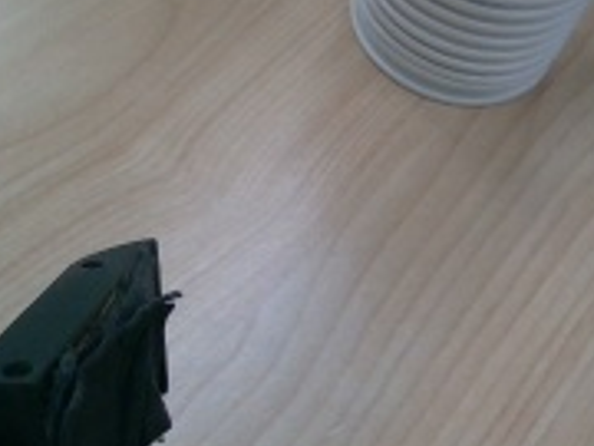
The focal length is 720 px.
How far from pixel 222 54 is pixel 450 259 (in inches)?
3.82

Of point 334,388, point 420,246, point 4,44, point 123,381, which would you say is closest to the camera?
point 123,381

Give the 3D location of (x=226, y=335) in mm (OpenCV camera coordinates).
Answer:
(-18, 30, 188)

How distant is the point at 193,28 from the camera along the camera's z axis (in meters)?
0.238

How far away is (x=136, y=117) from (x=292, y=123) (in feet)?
0.152

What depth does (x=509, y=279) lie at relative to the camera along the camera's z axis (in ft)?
0.668

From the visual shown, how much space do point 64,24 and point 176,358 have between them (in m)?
0.116

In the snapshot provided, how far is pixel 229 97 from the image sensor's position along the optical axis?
0.741ft

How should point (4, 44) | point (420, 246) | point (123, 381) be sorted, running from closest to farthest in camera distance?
point (123, 381) → point (420, 246) → point (4, 44)

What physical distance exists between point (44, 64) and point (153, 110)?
3.7cm

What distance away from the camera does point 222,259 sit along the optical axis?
19.9 centimetres

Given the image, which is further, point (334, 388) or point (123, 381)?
point (334, 388)

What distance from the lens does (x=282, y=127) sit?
0.222 meters

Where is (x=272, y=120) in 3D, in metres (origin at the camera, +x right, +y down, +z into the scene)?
(-0.007, -0.031, 0.223)

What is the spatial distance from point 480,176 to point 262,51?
0.080 meters

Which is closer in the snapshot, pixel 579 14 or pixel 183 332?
pixel 183 332

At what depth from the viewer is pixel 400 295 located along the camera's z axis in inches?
7.80

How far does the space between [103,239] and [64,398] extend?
0.130 meters

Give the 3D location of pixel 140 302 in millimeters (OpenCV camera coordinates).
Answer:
(-20, 10, 92)

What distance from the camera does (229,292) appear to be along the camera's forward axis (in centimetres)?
19.4

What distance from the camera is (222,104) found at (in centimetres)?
22.5

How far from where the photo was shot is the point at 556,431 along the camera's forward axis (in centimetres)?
18.3
